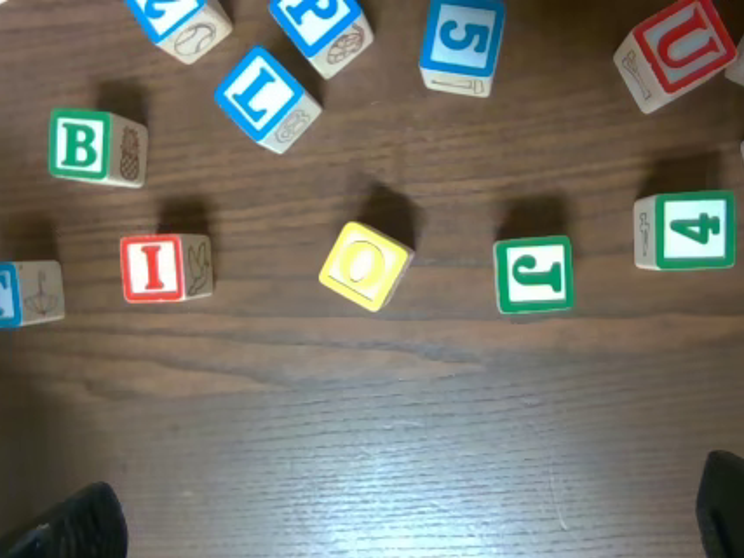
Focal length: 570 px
<question>need width of the yellow-faced cube at (x=370, y=258)</question>
<answer>Approx. 0.030 m</answer>
<question>Measure the straight-line distance from the green-faced cube at (x=683, y=220) to the yellow-faced cube at (x=370, y=258).</question>
<answer>Approx. 0.126 m</answer>
